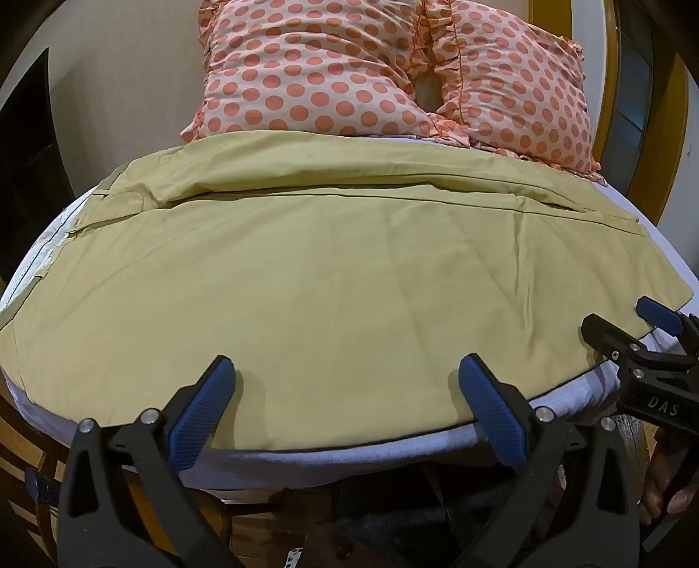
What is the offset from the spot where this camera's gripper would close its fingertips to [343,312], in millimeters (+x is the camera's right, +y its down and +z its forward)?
(-2, -22, 5)

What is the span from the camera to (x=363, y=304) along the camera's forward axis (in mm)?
139

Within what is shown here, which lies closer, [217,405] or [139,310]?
[217,405]

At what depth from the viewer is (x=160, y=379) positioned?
10.3 centimetres

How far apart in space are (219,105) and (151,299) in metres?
0.375

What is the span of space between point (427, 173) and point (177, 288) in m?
0.237

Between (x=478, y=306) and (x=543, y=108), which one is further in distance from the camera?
(x=543, y=108)

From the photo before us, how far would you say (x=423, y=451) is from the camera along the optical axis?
88 mm

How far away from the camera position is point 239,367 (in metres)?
0.112

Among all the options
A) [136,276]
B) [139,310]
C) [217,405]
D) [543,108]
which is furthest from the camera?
[543,108]

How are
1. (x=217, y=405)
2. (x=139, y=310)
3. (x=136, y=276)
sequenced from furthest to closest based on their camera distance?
1. (x=136, y=276)
2. (x=139, y=310)
3. (x=217, y=405)

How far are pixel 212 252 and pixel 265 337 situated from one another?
0.287ft

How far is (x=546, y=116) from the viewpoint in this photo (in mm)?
323

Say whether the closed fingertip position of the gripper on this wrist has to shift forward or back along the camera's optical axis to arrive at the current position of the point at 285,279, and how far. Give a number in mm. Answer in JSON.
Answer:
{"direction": "forward", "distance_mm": 22}

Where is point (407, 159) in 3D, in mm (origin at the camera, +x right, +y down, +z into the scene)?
(71, -150, 287)

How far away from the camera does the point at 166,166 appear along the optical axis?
1.032 feet

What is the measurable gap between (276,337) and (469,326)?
98 millimetres

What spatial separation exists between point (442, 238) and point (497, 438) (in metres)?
0.143

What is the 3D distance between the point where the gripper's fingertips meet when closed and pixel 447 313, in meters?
0.056

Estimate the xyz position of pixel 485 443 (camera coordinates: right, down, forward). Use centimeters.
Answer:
(5.8, 6.6, 8.8)

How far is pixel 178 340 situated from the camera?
119 millimetres

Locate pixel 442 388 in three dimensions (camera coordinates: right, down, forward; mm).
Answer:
(41, 44, 105)

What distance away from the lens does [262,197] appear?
227 mm

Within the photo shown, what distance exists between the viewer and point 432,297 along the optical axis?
14.2cm

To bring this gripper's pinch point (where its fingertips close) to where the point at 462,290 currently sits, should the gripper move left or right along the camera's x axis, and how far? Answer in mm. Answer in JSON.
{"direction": "right", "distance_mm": 67}

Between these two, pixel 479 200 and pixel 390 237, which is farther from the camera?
pixel 479 200

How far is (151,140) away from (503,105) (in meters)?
0.815
